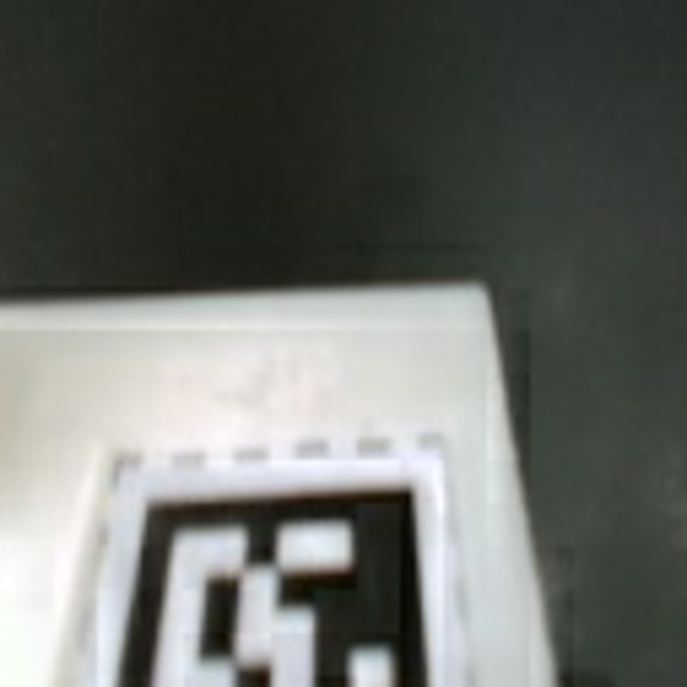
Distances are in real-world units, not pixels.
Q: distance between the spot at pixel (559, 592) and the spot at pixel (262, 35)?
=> 80 millimeters
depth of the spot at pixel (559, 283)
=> 143 millimeters
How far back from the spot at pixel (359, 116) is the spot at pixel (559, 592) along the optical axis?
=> 23 millimeters
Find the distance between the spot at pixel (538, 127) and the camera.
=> 136 millimeters
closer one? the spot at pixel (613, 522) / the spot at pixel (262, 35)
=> The spot at pixel (262, 35)
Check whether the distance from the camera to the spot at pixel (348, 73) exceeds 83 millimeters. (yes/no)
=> Yes
